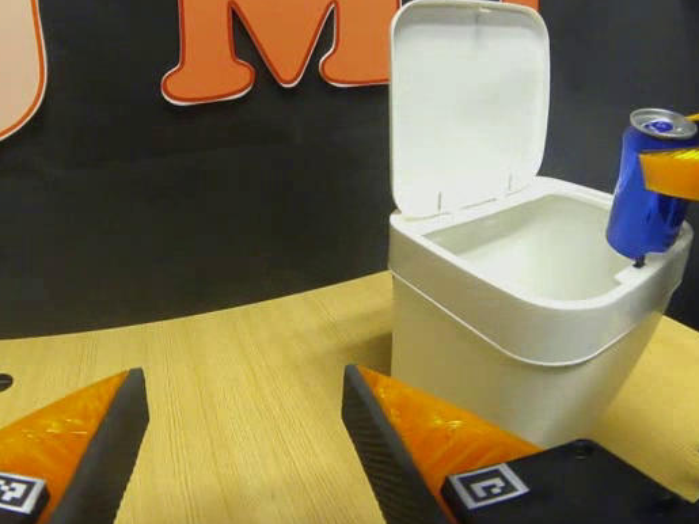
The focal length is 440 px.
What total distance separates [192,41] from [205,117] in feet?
0.35

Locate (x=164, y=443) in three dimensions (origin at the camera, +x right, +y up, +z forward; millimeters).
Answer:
(-190, -245, 427)

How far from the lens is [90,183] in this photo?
17.48 inches

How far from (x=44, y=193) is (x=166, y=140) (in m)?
0.17

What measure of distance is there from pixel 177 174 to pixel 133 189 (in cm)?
5.9

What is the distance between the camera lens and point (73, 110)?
1.269ft

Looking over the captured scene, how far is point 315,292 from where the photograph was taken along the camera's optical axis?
70.3 centimetres

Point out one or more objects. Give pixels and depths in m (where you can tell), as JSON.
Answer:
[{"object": "wooden table", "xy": [239, 505], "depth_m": 0.364}, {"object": "white desktop bin", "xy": [511, 344]}, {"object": "blue pop can", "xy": [642, 216]}]

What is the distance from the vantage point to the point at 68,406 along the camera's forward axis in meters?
0.10

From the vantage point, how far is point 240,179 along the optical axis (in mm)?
526

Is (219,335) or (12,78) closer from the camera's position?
(12,78)

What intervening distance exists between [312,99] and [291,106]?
0.03 meters

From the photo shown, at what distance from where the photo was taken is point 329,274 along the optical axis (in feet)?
2.21

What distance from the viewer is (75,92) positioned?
37.6 cm

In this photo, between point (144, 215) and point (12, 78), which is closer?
point (12, 78)

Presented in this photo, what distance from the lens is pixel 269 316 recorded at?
2.120 feet

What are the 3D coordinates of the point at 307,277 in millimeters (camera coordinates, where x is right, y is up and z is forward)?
(-63, -27, 659)

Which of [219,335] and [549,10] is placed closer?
[549,10]
